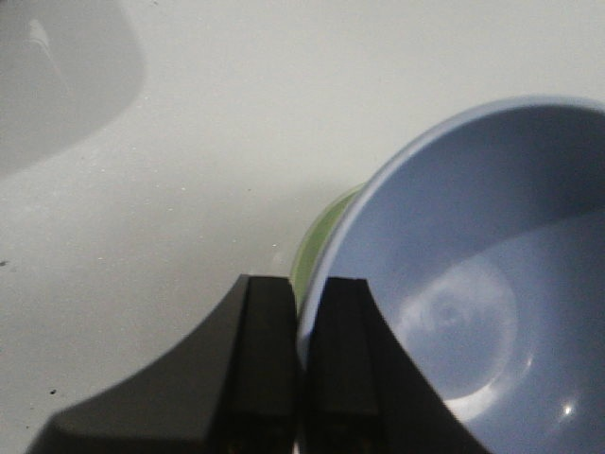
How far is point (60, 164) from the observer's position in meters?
0.274

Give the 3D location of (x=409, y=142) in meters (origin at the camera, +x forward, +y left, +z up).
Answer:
(0.323, -0.074, 0.044)

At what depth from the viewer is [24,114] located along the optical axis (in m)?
0.276

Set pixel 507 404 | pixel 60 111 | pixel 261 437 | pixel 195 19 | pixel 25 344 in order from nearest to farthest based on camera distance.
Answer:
pixel 261 437 → pixel 507 404 → pixel 25 344 → pixel 60 111 → pixel 195 19

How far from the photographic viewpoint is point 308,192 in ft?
0.981

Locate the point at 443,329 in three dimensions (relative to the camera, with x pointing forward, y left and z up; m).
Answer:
(0.165, -0.050, -0.044)

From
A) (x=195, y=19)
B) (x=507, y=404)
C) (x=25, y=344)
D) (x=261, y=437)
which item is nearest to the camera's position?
(x=261, y=437)

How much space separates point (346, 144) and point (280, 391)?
0.247 meters

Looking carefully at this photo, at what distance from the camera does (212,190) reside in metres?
0.288

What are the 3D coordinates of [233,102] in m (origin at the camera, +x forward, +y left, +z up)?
(0.302, 0.046, 0.067)

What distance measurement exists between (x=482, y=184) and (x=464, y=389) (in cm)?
7.3

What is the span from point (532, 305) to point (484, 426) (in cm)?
4.5

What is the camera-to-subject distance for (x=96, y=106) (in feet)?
0.936

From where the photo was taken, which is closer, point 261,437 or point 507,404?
point 261,437

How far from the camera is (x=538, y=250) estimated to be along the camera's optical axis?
0.165m

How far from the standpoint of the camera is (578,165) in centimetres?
14.5

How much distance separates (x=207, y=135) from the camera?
11.59 inches

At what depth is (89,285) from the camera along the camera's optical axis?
264 mm

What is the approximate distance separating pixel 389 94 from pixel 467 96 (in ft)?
0.192

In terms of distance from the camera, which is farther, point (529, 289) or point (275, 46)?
point (275, 46)

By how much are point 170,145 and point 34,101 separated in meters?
0.082

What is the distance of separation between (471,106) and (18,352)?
0.322 m

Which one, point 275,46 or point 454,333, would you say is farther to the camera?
point 275,46
